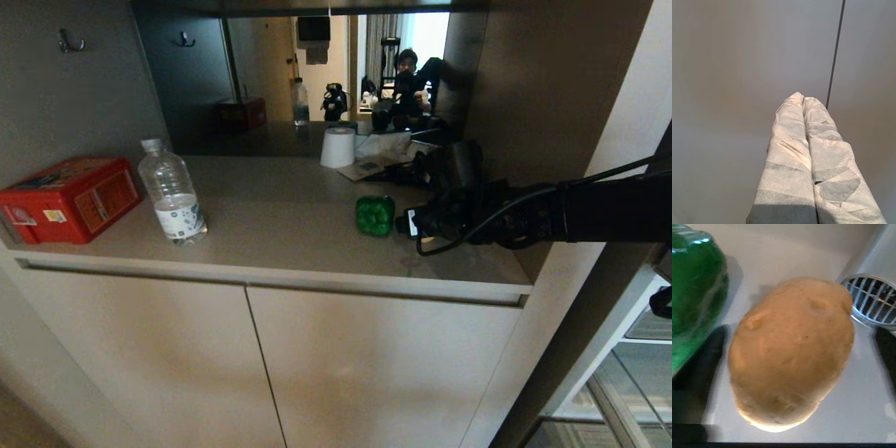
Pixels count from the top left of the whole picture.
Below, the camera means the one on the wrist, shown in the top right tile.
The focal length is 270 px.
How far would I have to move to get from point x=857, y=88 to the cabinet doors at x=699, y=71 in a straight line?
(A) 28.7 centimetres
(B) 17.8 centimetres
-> A
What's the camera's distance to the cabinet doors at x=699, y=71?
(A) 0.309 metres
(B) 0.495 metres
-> B
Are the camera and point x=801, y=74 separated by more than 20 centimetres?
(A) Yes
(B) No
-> A
